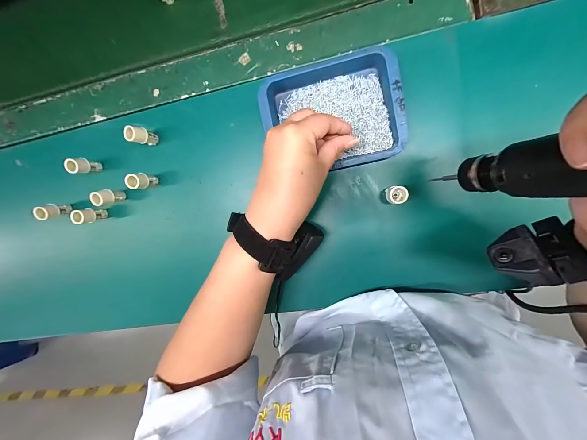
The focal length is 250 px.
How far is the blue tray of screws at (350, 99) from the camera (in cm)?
29.8
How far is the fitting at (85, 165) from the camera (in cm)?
34.8
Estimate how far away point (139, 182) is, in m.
0.325
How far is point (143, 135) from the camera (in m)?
0.318
